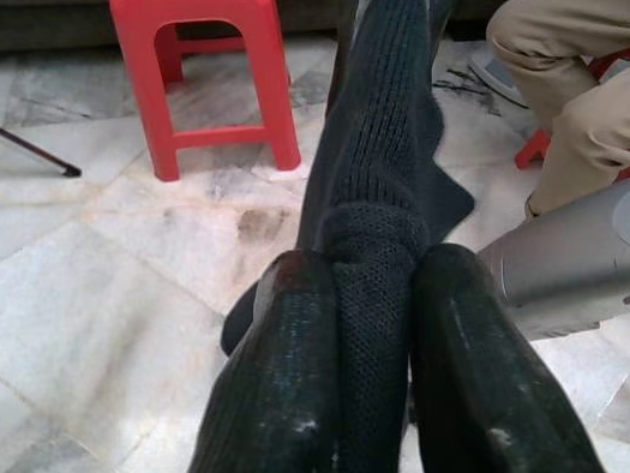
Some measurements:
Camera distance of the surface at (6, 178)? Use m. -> 1.125m.
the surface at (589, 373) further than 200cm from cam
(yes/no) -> No.
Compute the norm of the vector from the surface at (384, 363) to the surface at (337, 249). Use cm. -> 2.2cm.
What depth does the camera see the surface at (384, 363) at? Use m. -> 0.076m.
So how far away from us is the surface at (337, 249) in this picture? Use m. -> 0.087m.
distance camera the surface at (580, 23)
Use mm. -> 798mm.
